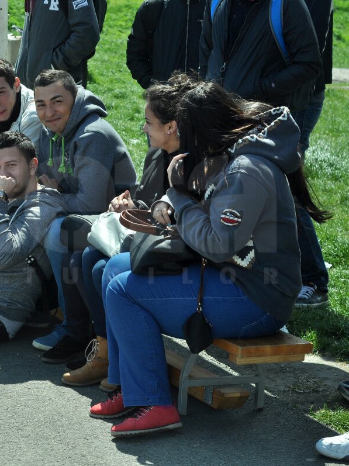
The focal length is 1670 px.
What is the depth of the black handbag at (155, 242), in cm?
756.2
